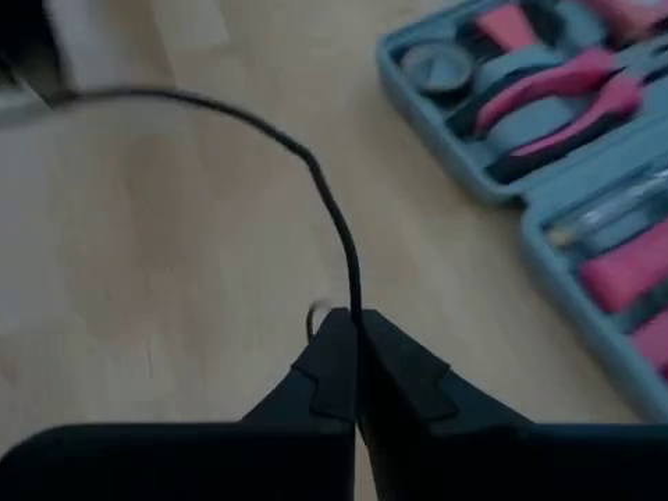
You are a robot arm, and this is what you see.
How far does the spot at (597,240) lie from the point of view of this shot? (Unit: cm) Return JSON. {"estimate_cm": 22.3}
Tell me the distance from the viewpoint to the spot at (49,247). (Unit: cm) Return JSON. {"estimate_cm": 23.3}
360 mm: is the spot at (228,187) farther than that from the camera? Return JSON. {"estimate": false}
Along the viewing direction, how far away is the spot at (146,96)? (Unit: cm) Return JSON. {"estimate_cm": 27.4}
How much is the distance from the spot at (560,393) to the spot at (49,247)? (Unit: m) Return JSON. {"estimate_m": 0.264}
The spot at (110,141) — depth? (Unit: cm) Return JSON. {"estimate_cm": 26.0}
